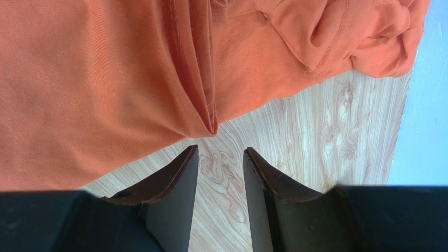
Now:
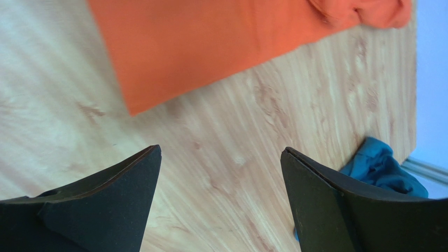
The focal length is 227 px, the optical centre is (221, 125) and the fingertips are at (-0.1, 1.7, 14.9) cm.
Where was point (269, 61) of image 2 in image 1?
[223, 124]
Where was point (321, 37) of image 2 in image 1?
[297, 91]
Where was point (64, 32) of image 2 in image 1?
out of view
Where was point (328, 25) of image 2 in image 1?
[309, 78]
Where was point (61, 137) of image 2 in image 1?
out of view
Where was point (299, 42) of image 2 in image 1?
[268, 98]
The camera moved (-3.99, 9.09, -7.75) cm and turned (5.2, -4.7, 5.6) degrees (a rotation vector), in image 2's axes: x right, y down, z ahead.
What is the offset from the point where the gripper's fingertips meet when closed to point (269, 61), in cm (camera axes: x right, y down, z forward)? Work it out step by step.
Same point in image 1: (223, 124)
Lens distortion: small
Without the rotation = (223, 124) rotated by (-5.2, 4.7, -5.6) degrees = (243, 144)
Parallax in y = 144 - 61 = 83 px
Pixels from centre = 144 - 125 = 19 px
Depth = (focal length * move down - pixels from centre * move ahead) / parallax = (227 * 9.09 - 19 * (-7.75)) / 83 = (2063.43 - (-147.25)) / 83 = 2210.68 / 83 = 26.6 cm
Right of the camera = (x - centre x) * depth / focal length = (269 - 221) * 26.6 / 227 = 5.6 cm
Down from the camera = (y - centre y) * depth / focal length = (61 - 125) * 26.6 / 227 = -7.5 cm
From the fingertips = (right, down, depth) - fingertips = (5.6, -7.5, 26.6) - (-0.1, 1.7, 14.9) = (5.7, -9.2, 11.7) cm
Between the fingers? no
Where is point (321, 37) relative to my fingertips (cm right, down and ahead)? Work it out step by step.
Same point in image 1: (297, 91)
Lens distortion: small
Without the rotation = (297, 91) rotated by (-5.2, 4.7, -5.6) degrees = (315, 103)
Parallax in y = 103 - 37 = 66 px
Pixels from centre = 103 - 125 = -22 px
Depth = (focal length * move down - pixels from centre * move ahead) / parallax = (227 * 9.09 - (-22) * (-7.75)) / 66 = (2063.43 - 170.5) / 66 = 1892.93 / 66 = 28.7 cm
Right of the camera ≈ 12.8 cm
Down from the camera ≈ -11.2 cm
From the fingertips = (right, down, depth) - fingertips = (12.8, -11.2, 28.7) - (-0.1, 1.7, 14.9) = (12.9, -12.9, 13.8) cm
Between the fingers? no
